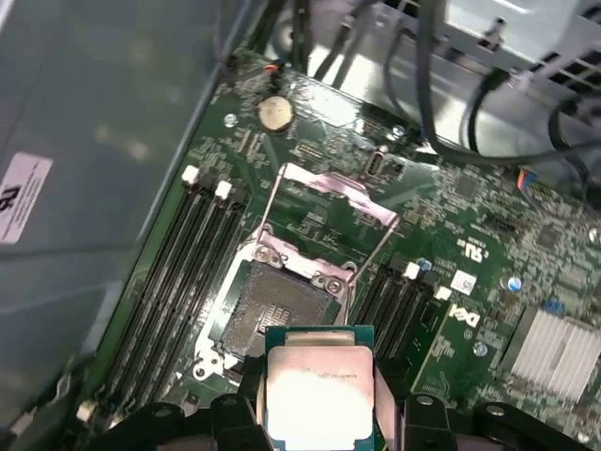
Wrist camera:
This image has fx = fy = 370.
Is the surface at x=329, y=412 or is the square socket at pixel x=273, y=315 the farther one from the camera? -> The square socket at pixel x=273, y=315.
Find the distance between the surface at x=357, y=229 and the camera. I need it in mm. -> Approximately 225 millimetres.
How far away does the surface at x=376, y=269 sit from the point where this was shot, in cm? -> Approximately 22.5 centimetres.
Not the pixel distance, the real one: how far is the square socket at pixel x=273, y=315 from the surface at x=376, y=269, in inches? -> Approximately 2.6 inches.
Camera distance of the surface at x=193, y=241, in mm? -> Approximately 224 millimetres.
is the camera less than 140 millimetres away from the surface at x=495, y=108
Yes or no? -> No.
